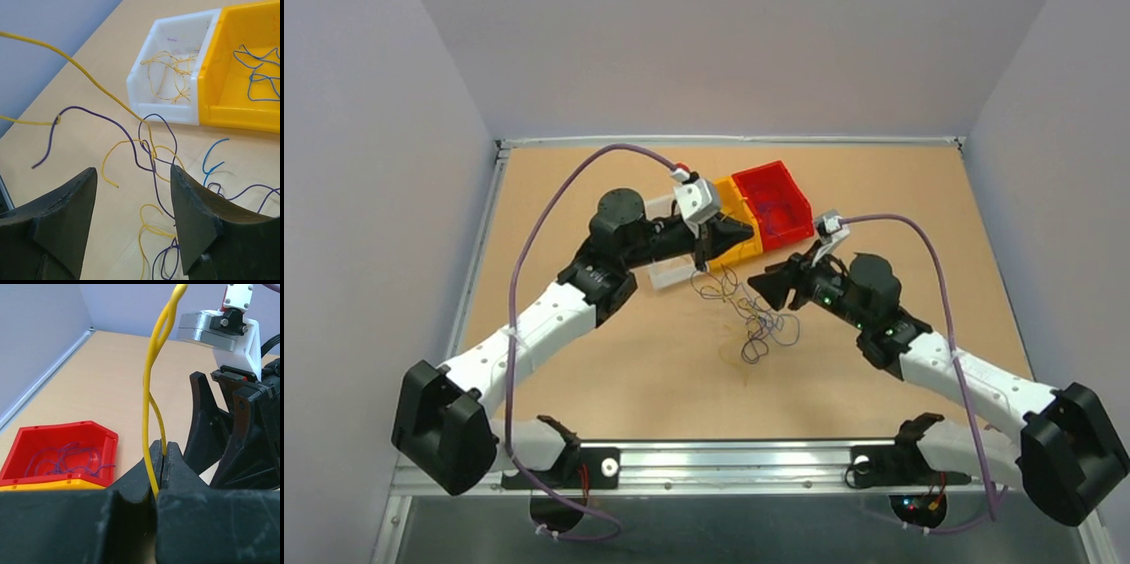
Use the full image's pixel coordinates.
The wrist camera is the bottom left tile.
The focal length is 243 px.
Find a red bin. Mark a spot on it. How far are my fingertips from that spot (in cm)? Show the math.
Where the fingertips would meet: pixel (166, 445), depth ≈ 14.9 cm
Red bin: pixel (56, 456), depth ≈ 49.5 cm
Ahead = object depth - fingertip depth = 49.5 - 14.9 = 34.6 cm
Right of the fingertips ≈ -23.9 cm
Down from the fingertips ≈ 6.0 cm
Straight-line distance = sqrt(ahead^2 + right^2 + down^2) = sqrt(34.6^2 + (-23.9)^2 + 6.0^2) = 42.5 cm
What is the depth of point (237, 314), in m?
0.180
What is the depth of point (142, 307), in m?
0.730
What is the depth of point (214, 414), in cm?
25.9
